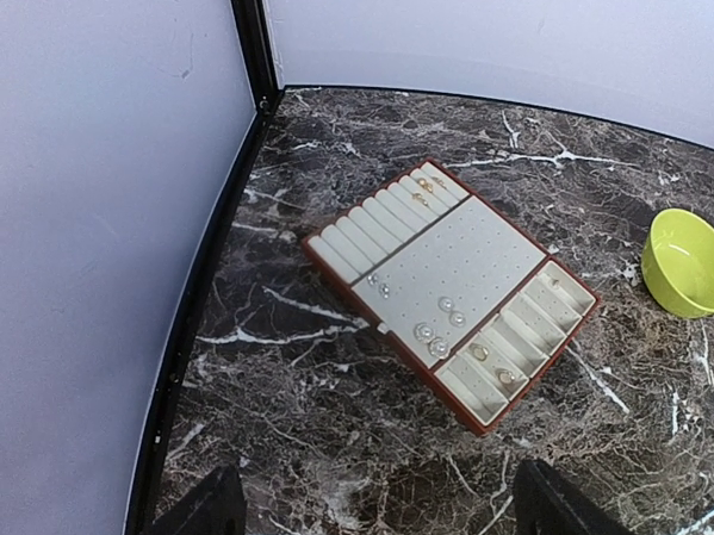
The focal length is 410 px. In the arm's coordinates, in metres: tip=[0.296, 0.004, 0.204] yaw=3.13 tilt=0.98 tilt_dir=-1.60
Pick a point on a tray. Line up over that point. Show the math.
Tray: at (471, 252)
Spot straight below the gripper: (374, 495)
Gap right in the image ≈ 0.083 m
Gap up in the image ≈ 0.187 m
Image right, in the arm's axes = (cos(yaw), sin(yaw)) = (cos(3.13), sin(3.13)) = (-1.000, 0.012)
Image up, in the arm's axes = (-sin(yaw), cos(yaw)) = (-0.012, -1.000)
Move = gap right × image right + gap up × image up = 0.083 × (-1.000, 0.012) + 0.187 × (-0.012, -1.000) = (-0.085, -0.186) m
New position = tip + move = (0.296, 0.004) + (-0.085, -0.186) = (0.211, -0.182) m
Length of the move = √((-0.085)² + (-0.186)²) = 0.205 m
Lined up to begin with (within 0.02 m)? 0.205 ≥ 0.02, so no
